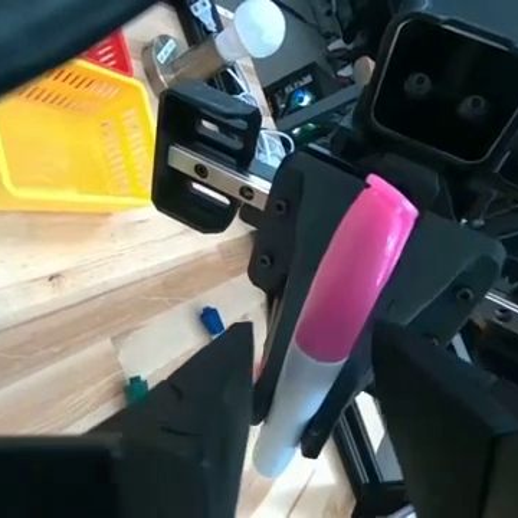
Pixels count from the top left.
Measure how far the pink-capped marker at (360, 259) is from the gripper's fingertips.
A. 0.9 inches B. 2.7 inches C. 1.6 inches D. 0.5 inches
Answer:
A.
